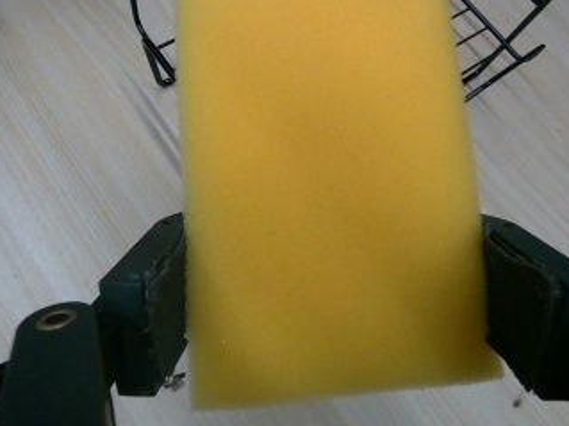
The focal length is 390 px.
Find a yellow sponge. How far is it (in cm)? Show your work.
Position in the image: (336, 278)
Edge pixels: (187, 203), (475, 191)
Size in pixels = sqrt((475 - 187)^2 + (203 - 191)^2) = 288 px
Physical size ≈ 6.5 cm
Depth = focal length * physical size / size in pixels = 390 * 6.5 / 288 = 8.8 cm
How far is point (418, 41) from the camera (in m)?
0.090
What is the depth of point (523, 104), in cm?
27.8
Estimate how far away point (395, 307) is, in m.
0.084
